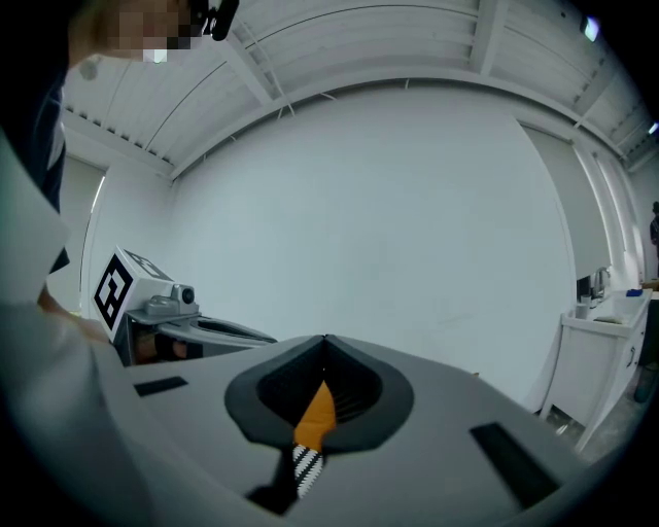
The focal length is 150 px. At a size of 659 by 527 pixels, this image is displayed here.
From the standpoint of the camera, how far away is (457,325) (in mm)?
585

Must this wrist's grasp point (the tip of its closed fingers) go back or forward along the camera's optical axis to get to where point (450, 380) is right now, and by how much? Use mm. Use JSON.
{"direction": "back", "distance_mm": 59}

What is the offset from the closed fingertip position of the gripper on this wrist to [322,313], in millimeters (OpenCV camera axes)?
(-16, 243, 714)

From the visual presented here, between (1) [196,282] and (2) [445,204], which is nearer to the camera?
(2) [445,204]

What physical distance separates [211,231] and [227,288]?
63.0 centimetres

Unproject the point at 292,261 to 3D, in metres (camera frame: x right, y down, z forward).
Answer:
(-0.208, 0.015, 0.930)

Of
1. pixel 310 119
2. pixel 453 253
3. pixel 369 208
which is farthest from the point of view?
pixel 310 119

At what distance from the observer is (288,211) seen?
1.001 m

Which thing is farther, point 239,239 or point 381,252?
point 239,239

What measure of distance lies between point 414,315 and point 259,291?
0.928 m

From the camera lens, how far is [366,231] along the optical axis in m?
0.810

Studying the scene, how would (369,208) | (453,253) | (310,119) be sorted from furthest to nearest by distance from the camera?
(310,119), (369,208), (453,253)

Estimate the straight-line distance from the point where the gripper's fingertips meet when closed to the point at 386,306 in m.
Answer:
0.705

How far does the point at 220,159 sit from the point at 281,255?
170.2cm

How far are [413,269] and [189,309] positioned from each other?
81.0 cm

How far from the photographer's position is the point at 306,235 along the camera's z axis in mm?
927

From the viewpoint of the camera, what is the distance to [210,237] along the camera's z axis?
4.190 ft

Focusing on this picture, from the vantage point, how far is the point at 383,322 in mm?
711

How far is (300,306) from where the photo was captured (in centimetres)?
87.2

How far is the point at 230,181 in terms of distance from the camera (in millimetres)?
1313

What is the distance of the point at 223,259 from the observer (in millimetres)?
1153

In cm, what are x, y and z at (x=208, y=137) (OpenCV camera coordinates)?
(-143.0, -147.6, 129.9)

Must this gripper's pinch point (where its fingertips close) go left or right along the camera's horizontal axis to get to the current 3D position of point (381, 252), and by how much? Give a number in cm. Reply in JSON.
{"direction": "right", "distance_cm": 28.6}

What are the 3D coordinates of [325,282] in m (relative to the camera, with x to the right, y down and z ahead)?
(-0.006, 0.127, 0.841)

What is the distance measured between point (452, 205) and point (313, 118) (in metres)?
1.318

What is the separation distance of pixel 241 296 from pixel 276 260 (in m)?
0.404
